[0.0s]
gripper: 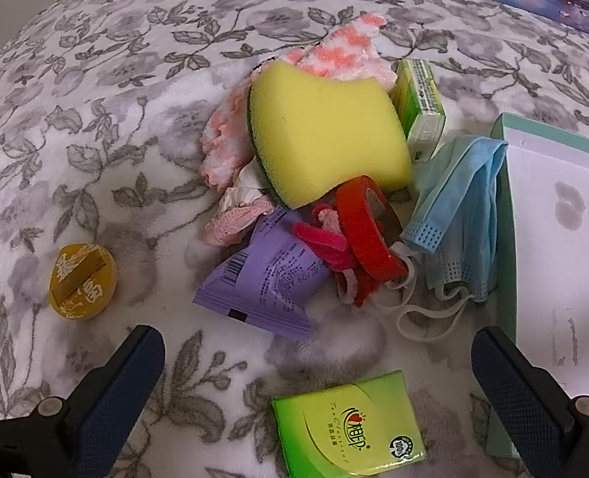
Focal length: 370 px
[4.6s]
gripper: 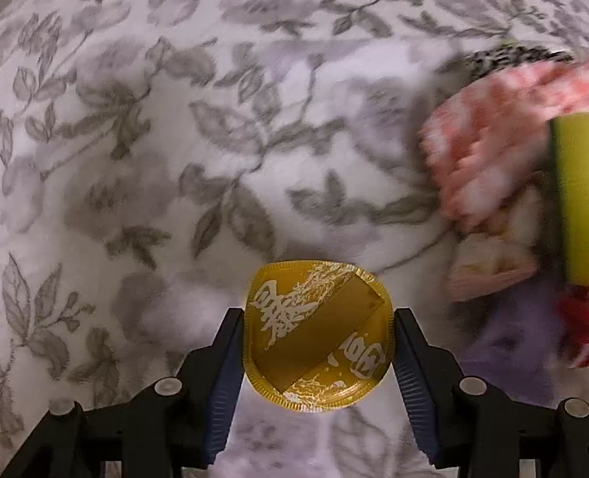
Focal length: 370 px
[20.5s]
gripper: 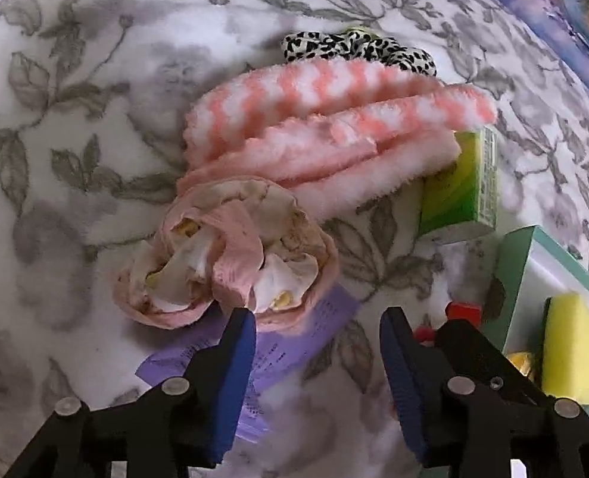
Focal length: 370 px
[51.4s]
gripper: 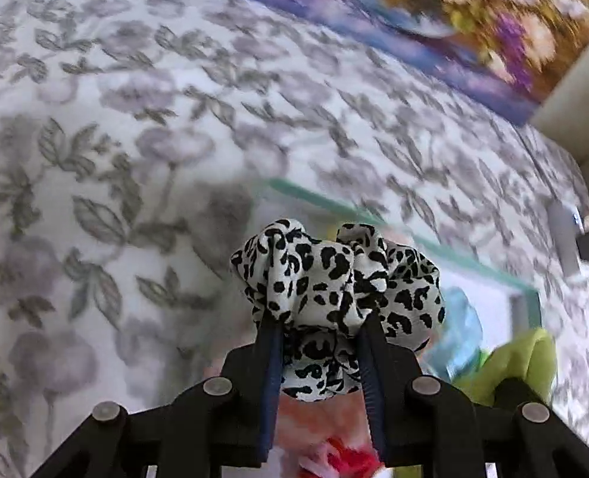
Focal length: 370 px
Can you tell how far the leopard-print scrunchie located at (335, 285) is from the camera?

113 mm

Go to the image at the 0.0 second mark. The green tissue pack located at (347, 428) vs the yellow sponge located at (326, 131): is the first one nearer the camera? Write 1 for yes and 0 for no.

1

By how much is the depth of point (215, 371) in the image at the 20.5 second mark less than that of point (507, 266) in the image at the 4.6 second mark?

58 mm

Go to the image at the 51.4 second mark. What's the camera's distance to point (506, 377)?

154 mm

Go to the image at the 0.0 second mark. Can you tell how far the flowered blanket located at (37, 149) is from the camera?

276 mm

